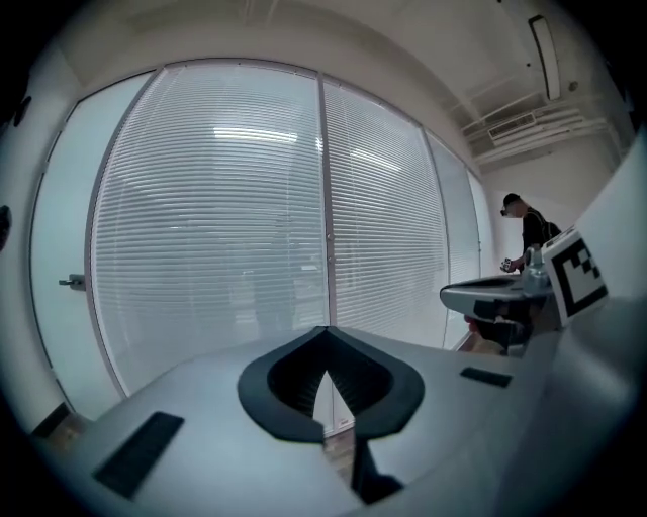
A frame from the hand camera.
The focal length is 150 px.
(1) Please tell me the depth of the spot at pixel (x=455, y=224) as seen from the camera. I need it in centimeters. No need to be exact. Format: JSON
Solution: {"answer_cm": 114}
(2) How far would I have to move to get from the spot at pixel (x=401, y=125) to the blinds near (x=212, y=233) in a straight line? I need it in centimeters. No need to be exact. Format: JSON
Solution: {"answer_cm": 149}
(3) What's the 3D distance the spot at pixel (x=455, y=224) to the spot at pixel (x=450, y=200)? I need it in centimeters. No need to be exact. Format: JSON
Solution: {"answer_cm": 23}
(4) Estimate how far from the lens the spot at pixel (x=300, y=215) is. I need it in centimeters. No need to be exact. Format: JSON
Solution: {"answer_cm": 60}
(5) camera to the blinds near (x=212, y=233) distance pls
I need it in centimeters. No need to be exact. Format: JSON
Solution: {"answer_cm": 46}
(6) which is nearer, the spot at pixel (x=450, y=200) or the spot at pixel (x=408, y=181)
Format: JSON
Solution: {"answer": "spot at pixel (x=408, y=181)"}
(7) Give the depth of the spot at pixel (x=401, y=125) relative to the camera. I need it in centimeters. No need to be exact. Format: JSON
Solution: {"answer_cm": 93}
